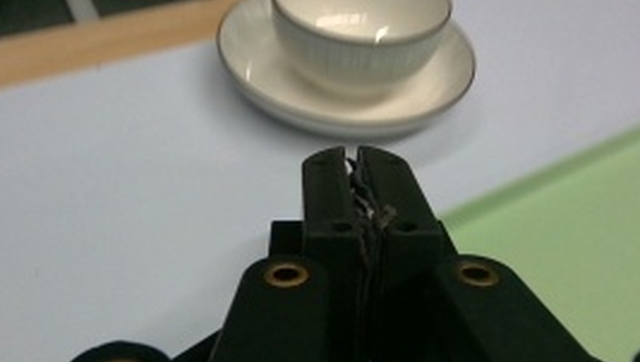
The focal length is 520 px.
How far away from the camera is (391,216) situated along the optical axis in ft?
0.283

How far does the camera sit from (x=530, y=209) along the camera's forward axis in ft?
1.028

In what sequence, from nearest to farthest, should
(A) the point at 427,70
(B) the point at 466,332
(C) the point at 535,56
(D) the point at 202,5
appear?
1. (B) the point at 466,332
2. (A) the point at 427,70
3. (C) the point at 535,56
4. (D) the point at 202,5

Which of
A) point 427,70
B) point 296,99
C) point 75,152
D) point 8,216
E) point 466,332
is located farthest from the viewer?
point 427,70

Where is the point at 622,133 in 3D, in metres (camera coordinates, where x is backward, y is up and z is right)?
(-0.357, 0.033, 0.204)

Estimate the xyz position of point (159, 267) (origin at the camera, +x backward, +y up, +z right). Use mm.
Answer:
(-263, -44, -82)

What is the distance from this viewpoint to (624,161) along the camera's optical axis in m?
0.352

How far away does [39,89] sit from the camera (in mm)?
347

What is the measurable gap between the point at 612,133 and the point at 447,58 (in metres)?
0.130

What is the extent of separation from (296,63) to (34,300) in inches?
7.85

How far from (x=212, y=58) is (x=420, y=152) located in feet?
0.566

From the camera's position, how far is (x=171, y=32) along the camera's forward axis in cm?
44.5

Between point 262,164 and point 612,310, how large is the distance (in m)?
0.207

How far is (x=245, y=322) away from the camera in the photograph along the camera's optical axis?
64 millimetres

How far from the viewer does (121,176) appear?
30.2 centimetres

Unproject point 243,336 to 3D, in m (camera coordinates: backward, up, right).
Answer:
(-0.061, -0.018, -0.009)

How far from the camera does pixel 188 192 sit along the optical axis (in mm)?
299

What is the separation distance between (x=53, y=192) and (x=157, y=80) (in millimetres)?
117

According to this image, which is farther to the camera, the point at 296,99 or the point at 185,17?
the point at 185,17

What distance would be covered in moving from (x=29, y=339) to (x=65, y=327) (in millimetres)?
15

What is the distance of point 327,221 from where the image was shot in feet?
0.279

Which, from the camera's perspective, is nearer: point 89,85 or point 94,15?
point 89,85

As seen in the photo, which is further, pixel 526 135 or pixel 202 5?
pixel 202 5
